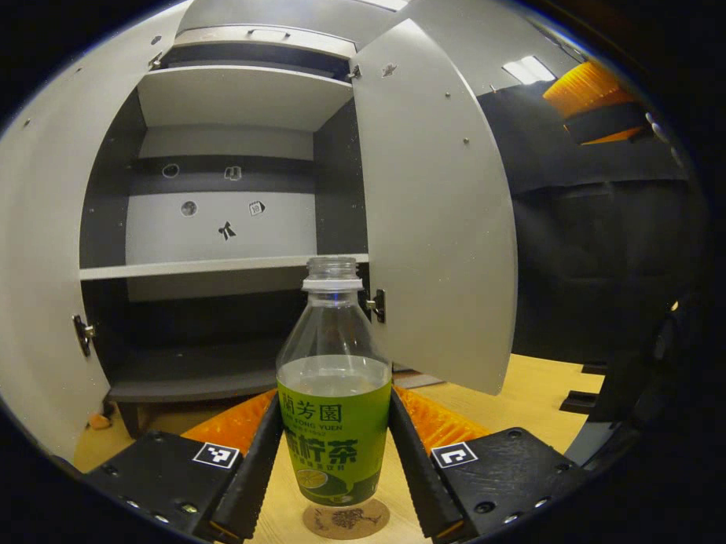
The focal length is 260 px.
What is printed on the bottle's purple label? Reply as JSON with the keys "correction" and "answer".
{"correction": "The label is green, not purple.", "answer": "Chinese characters and a picture of lemon"}
Please tell me the depth of the surface at (364,130) as seen from the camera. In metres, please. Leave out the unit.
0.444
Compute the depth of the tea bottle at (333,385) in camera coordinates. In metres, please. Leave out the unit.
0.100
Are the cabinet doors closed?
No, they're open.
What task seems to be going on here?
A gripper seems to be picking up or placing a bottled drink in front of an open cabinet.
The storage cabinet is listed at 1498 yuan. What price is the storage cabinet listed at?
1498 yuan
In this photo, does the surface at (329,207) lie less than 1.1 m from the point the shot was taken from?
yep
what is distance of the surface at (302,132) to the camera
In metres, please. Leave out the unit.
0.665
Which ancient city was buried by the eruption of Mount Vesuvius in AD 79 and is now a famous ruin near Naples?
The city was Pompeii.
